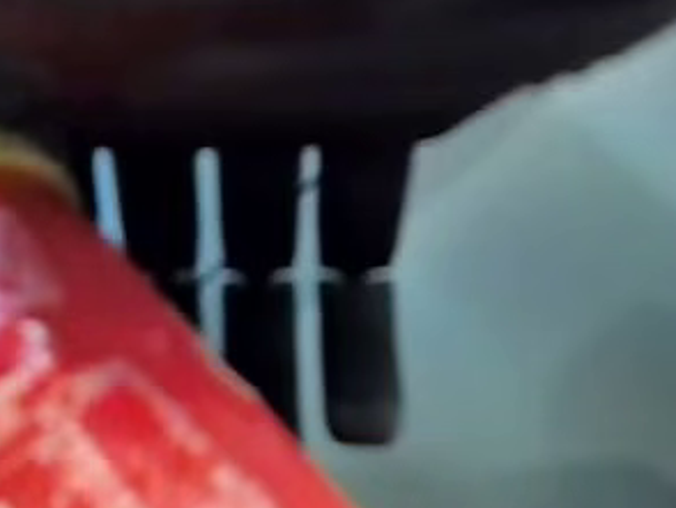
Along the camera's viewing axis, the point at column 70, row 102 is 0.069 metres out.
The estimated depth of the point at column 157, row 389 from the camera is 0.087 metres.
The straight-line distance between the point at column 90, row 470 and the point at column 228, row 265 is 0.050 metres.
From the viewpoint of this photo, the point at column 228, row 265 is 0.122 metres away.
The distance from the point at column 120, row 444 to the point at column 157, row 389 is 0.008 metres.
The distance between the lens and the point at column 90, row 470 is 0.080 metres.
